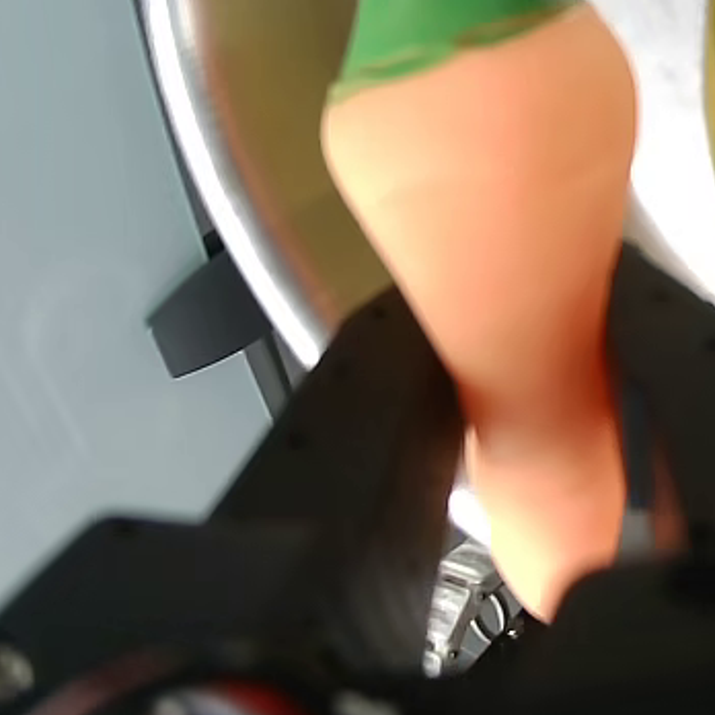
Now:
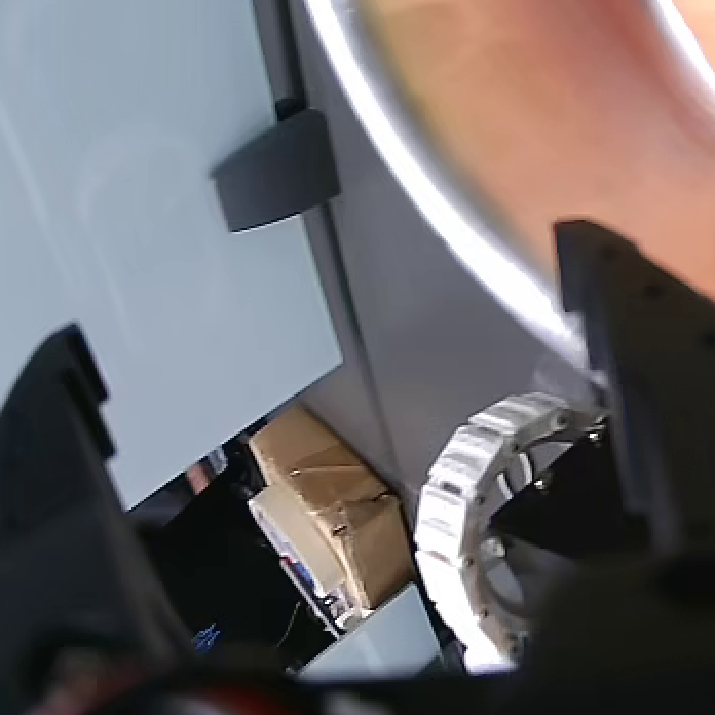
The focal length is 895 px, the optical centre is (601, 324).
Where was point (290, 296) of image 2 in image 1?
[244, 429]
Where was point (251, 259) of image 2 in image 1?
[200, 399]
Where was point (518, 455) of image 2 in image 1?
[493, 593]
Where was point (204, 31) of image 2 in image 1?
[120, 174]
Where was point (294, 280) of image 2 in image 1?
[246, 412]
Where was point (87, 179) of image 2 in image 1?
[22, 341]
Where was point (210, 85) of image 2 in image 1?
[133, 228]
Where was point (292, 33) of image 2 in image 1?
hidden
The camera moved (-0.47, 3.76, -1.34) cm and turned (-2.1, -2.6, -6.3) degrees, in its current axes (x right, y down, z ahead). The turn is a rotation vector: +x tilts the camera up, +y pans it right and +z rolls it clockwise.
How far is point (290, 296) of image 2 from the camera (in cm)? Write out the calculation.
Match in image 1: (244, 429)
Lens distortion: too large to triangulate
Depth by eye ≈ 50.0 cm
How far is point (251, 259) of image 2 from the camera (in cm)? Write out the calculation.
Match in image 1: (200, 399)
Lens distortion: too large to triangulate
Depth by eye ≈ 46.5 cm
